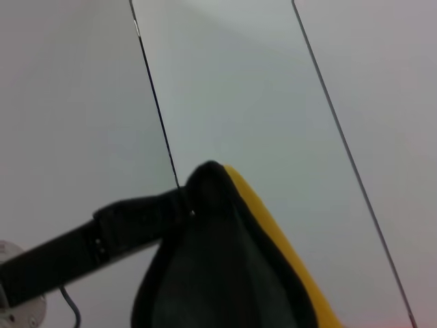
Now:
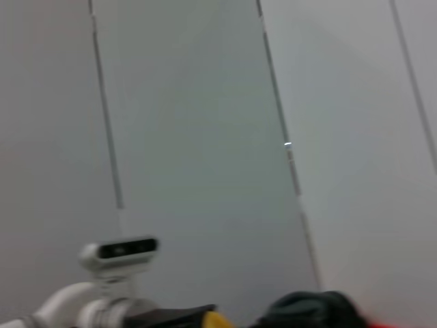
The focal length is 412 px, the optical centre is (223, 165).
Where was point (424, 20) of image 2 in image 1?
out of view
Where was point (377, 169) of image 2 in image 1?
[270, 153]
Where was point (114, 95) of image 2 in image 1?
out of view
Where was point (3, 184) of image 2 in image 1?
out of view
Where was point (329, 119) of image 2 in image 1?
[211, 113]
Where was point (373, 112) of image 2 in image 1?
[261, 91]
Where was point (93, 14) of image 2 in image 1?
out of view
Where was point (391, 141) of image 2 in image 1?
[283, 117]
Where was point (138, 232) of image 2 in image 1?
out of view
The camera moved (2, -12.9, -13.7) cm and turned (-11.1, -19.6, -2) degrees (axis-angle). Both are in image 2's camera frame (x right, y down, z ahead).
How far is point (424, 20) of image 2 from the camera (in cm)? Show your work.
Match in image 1: out of view, so can't triangulate
Depth by eye ≈ 53.5 cm
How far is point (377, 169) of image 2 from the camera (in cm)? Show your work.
Match in image 1: (270, 153)
Lens distortion: small
Without the rotation = (270, 153) rotated by (11.1, 19.6, 2) degrees = (431, 70)
Disparity in y = 70 − 169 = -99 px
Pixels from centre = 70 − 165 = -95 px
Depth = (focal length × move down − pixels from centre × move ahead) ÷ disparity = (412 × (-12.9) − (-95) × (-13.7)) ÷ (-99) = (-5314.8 − 1301.5) ÷ (-99) = -6616.3 ÷ (-99) = 66.8 cm
